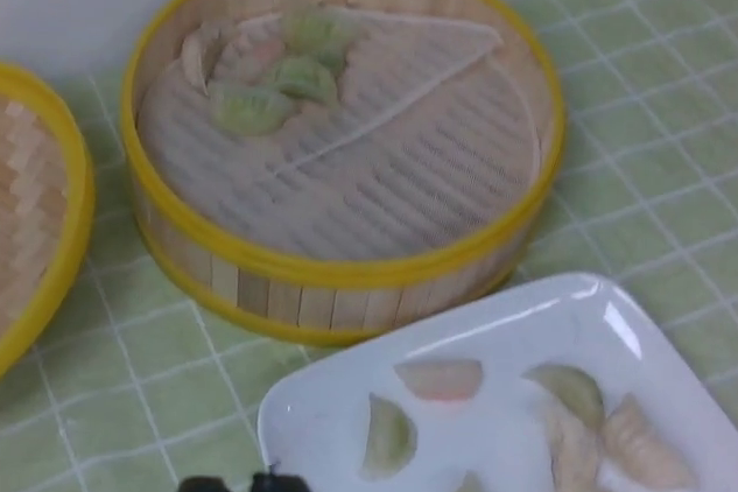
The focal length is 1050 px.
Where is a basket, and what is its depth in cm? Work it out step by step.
Position in the image: (332, 227)
Edges: (131, 174), (562, 109)
Apparent size = √((562 - 131)² + (174 - 109)²) = 436 px
True size ≈ 25.3 cm
Depth = focal length · true size / apparent size = 1050 · 25.3 / 436 = 60.9 cm
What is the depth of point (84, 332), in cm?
60.7
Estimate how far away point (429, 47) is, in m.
0.69
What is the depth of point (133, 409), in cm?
57.9
